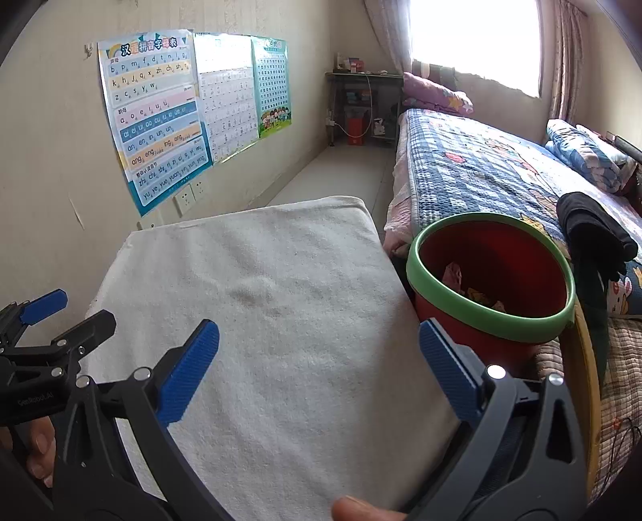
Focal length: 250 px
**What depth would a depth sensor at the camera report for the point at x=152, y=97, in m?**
0.528m

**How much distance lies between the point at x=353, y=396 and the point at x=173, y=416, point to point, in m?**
0.207m

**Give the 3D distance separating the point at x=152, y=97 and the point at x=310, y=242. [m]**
0.700m

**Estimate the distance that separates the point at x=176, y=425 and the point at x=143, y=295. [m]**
0.227m

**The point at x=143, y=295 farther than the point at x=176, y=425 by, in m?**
0.141m

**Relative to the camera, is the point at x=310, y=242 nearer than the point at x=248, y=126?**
Yes

